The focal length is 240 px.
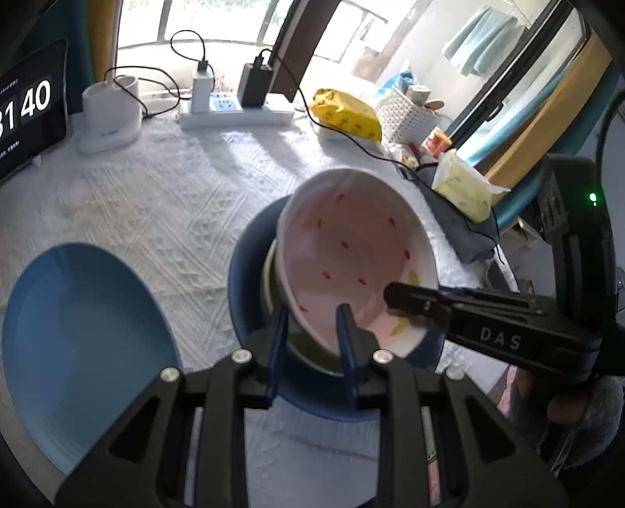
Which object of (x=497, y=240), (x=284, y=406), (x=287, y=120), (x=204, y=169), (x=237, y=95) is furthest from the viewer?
(x=497, y=240)

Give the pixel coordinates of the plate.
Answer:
(86, 332)

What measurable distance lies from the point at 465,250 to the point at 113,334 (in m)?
0.47

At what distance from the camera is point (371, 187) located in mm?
161

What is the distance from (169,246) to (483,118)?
3.775ft

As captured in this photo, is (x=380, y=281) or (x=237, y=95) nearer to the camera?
(x=380, y=281)

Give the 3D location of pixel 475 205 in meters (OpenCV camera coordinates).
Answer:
(0.297, -0.085, 0.351)

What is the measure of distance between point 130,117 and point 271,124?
229 millimetres

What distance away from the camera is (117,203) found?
0.626 feet

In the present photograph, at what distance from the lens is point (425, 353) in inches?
5.98

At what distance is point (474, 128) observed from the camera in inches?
29.85

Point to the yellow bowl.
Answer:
[274,289]

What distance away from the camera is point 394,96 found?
0.39 meters

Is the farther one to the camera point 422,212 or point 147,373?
point 422,212

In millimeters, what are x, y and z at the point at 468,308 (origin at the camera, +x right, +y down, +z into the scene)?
(68, 24, 85)

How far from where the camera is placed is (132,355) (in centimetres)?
13.3

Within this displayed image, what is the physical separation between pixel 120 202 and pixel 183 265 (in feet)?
0.36

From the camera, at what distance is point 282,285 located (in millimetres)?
111

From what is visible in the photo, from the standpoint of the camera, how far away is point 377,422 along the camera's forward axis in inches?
7.23
